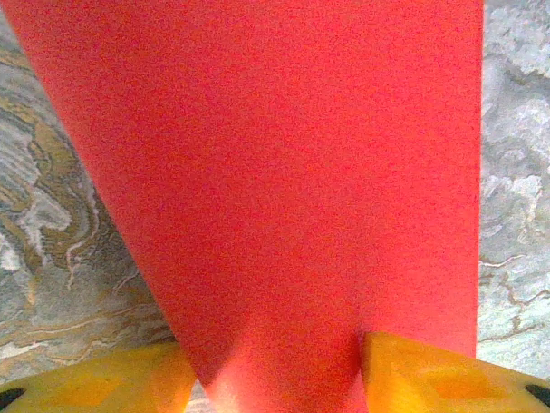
the red paper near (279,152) alignment move from the gripper axis (inches) ... 0 right; 2 up
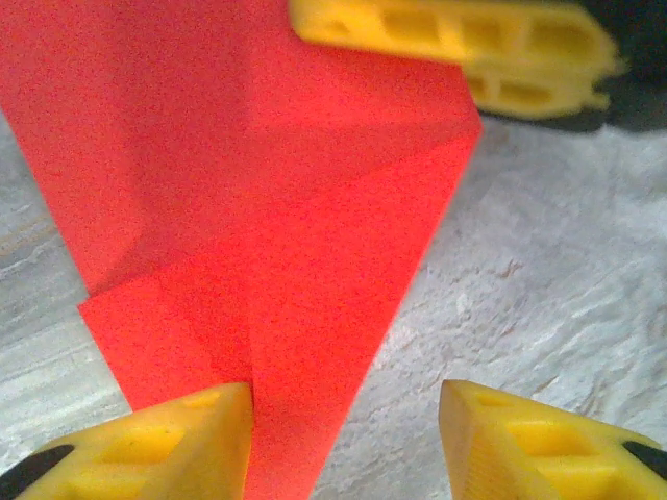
the red paper near (172,122) alignment move from the gripper axis (inches) ... 2 left; 2 up
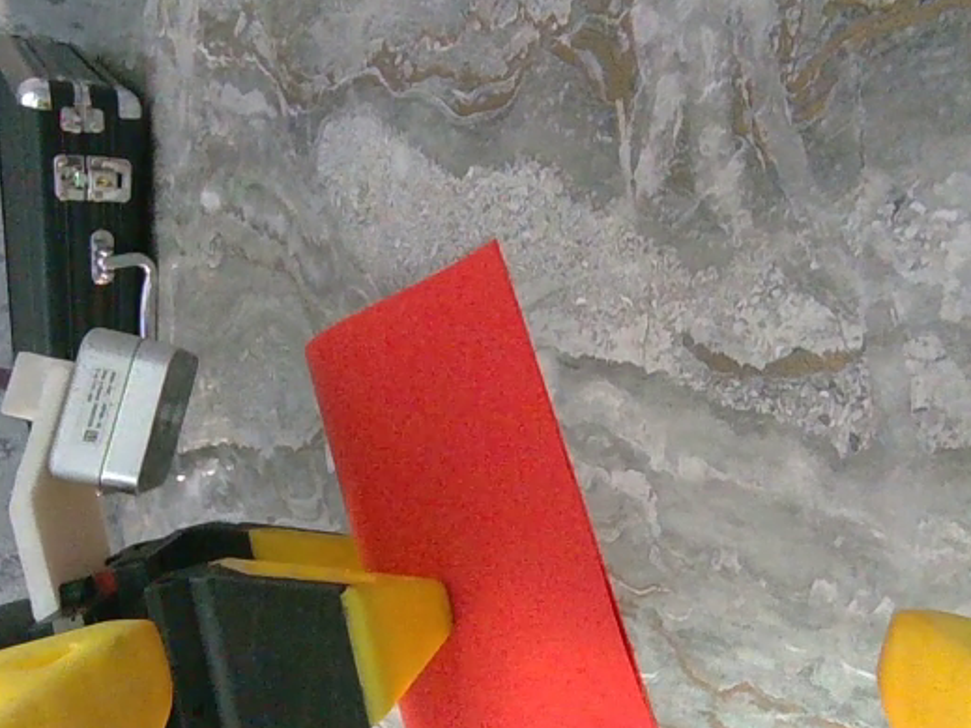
the red paper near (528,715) alignment move from the gripper axis (inches) ... 0 right; 4 down
